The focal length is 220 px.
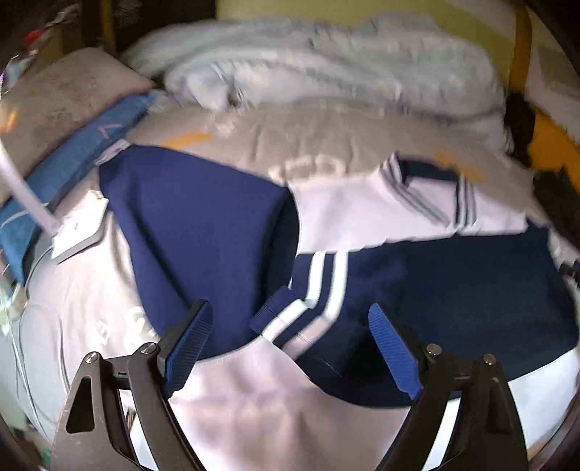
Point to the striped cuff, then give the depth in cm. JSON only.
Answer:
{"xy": [312, 301], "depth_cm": 17.5}

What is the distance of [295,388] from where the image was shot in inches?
5.35

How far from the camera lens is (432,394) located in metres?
0.05

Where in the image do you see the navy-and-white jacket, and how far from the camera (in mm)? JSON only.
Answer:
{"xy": [453, 290], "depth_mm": 189}

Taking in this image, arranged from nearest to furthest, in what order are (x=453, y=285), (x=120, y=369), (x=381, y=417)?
(x=120, y=369)
(x=381, y=417)
(x=453, y=285)

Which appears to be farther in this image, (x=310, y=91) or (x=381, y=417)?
(x=310, y=91)

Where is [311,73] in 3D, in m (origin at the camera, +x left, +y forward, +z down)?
(-0.054, 0.427, -0.411)

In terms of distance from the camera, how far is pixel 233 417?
0.11 m

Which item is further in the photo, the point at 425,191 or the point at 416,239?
the point at 425,191

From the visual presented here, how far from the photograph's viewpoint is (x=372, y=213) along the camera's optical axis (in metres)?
0.27

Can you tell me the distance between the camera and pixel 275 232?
24.1 centimetres

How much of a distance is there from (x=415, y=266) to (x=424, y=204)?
0.412ft

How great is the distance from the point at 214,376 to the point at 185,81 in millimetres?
678

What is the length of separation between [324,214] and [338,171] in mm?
112

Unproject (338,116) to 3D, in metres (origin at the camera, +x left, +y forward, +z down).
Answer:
(-0.120, 0.469, -0.304)

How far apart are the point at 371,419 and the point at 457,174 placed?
38.9 cm

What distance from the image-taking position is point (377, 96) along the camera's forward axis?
0.46 m

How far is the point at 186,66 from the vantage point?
0.44 m

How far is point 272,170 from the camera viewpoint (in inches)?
13.11
